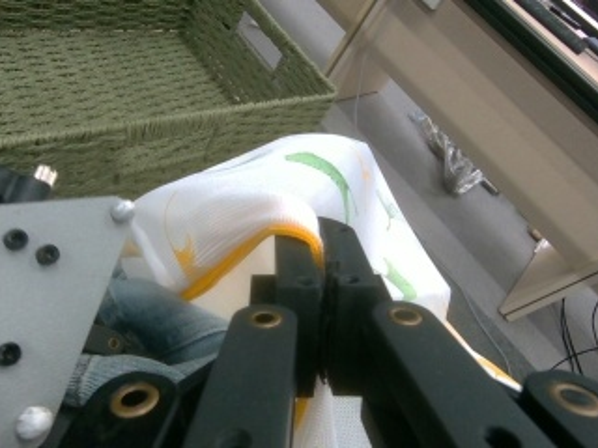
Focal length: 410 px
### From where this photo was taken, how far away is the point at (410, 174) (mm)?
Close to 1908 mm.

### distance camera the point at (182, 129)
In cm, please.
Close to 30.0 cm.

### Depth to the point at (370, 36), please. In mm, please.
Approximately 1561 mm.

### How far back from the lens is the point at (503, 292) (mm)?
Its depth is about 1738 mm.

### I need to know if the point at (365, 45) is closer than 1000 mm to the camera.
No

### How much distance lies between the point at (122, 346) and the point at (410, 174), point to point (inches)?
The distance is about 73.5 in.

